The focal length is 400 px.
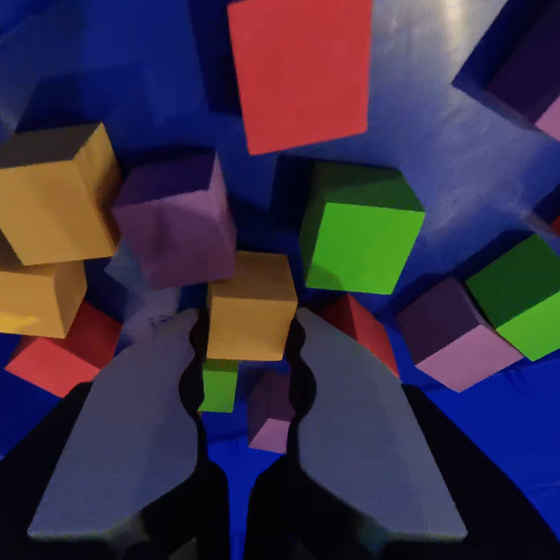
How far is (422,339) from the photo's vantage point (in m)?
0.140

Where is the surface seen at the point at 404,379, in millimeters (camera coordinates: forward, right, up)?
(183, 57, -47)

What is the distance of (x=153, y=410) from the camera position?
0.264 feet

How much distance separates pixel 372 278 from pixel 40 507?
9.2 cm

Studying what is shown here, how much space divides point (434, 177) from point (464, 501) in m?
0.090

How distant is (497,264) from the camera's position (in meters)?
0.141

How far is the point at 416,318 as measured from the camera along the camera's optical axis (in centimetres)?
14.6

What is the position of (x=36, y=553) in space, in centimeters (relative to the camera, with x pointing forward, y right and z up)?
(5.1, -3.7, -4.1)

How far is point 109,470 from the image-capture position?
6.6cm

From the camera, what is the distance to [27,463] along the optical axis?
0.066 metres

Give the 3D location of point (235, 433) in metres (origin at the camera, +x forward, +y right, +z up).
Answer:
(0.203, -0.024, -0.084)

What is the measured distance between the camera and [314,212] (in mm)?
110

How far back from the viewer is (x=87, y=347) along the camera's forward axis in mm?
131

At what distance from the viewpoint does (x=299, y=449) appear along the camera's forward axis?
73mm
